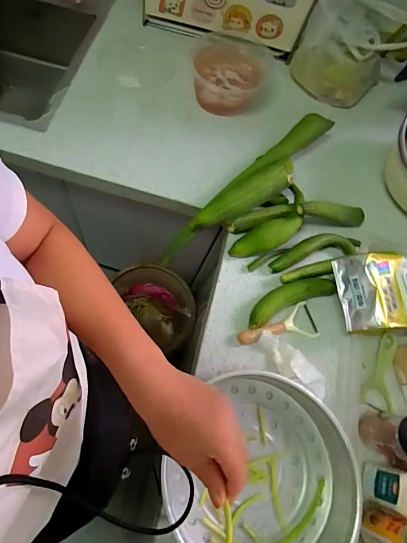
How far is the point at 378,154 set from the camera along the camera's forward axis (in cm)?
80.7

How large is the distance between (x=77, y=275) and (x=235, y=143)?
1.664 feet

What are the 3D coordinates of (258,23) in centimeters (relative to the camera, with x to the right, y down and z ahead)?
(11.6, -53.9, 76.0)

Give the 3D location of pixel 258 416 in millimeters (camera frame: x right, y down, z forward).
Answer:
(78, 216, 587)

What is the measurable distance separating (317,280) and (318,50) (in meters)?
0.474

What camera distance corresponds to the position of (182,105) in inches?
29.75

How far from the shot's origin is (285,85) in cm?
79.9

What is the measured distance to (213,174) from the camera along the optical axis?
0.715 m

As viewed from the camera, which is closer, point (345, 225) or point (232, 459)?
point (232, 459)

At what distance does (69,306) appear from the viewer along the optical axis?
1.130ft

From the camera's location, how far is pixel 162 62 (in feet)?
2.547

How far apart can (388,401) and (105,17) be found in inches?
39.67

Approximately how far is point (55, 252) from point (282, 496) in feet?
1.608

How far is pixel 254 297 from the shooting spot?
2.152 feet

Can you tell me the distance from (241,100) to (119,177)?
29.7 cm

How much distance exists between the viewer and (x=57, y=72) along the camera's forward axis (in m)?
0.978

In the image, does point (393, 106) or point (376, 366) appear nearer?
point (376, 366)

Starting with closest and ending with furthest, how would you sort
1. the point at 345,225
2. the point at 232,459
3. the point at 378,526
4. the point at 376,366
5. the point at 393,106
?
1. the point at 232,459
2. the point at 378,526
3. the point at 376,366
4. the point at 345,225
5. the point at 393,106

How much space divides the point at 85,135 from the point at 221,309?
454 mm

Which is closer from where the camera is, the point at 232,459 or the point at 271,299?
the point at 232,459

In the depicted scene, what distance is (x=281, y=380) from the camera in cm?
55.6

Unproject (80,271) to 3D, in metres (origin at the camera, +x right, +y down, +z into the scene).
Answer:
(-0.129, -0.001, 0.361)

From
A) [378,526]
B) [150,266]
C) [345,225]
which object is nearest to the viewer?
[378,526]
